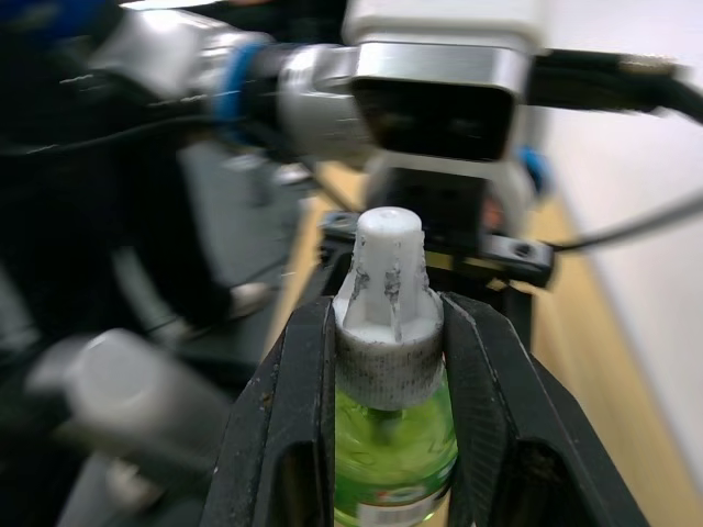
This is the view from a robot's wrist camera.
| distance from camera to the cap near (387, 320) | 89 millimeters |
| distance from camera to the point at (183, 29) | 257 millimeters |
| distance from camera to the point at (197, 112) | 256 millimeters |
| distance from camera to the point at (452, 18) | 99 millimeters |
